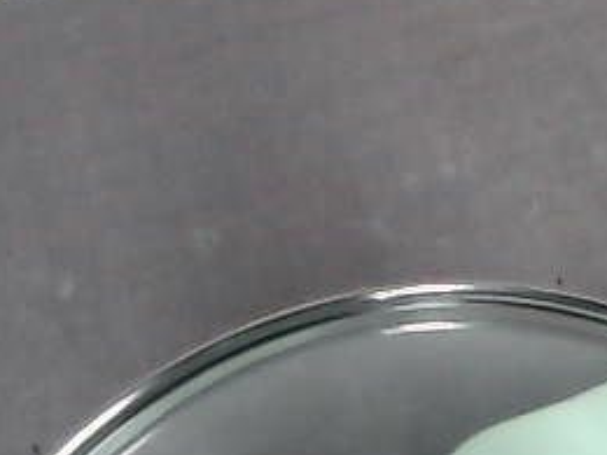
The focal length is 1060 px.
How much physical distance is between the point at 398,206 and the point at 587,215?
8.9 centimetres

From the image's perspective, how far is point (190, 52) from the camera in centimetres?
57.7

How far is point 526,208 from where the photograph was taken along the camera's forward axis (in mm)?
489

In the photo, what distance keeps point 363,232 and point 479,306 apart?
0.980ft

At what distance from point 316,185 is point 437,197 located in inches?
2.32

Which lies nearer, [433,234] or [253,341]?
[253,341]

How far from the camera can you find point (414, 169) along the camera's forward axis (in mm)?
513

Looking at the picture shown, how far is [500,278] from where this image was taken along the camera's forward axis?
0.469 meters

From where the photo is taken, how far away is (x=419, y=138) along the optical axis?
52.3 centimetres

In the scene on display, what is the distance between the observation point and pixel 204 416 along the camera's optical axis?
0.618ft

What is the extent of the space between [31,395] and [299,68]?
8.32 inches

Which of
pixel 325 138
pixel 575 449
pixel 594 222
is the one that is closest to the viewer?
pixel 575 449

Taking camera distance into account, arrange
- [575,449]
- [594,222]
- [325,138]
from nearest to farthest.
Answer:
[575,449] → [594,222] → [325,138]

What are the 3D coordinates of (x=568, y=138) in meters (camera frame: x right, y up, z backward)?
(0.129, 0.044, -0.510)

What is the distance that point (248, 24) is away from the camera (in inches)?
22.98

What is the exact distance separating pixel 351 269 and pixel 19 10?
0.253 m

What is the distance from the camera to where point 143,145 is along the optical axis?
54.4 centimetres

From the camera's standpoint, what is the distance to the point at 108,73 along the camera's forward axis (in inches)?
22.64

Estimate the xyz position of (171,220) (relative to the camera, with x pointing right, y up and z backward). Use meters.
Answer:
(-0.061, 0.003, -0.514)

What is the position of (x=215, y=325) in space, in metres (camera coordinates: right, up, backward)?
(-0.038, -0.044, -0.477)

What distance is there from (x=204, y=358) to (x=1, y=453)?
29.1 centimetres

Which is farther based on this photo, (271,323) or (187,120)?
(187,120)
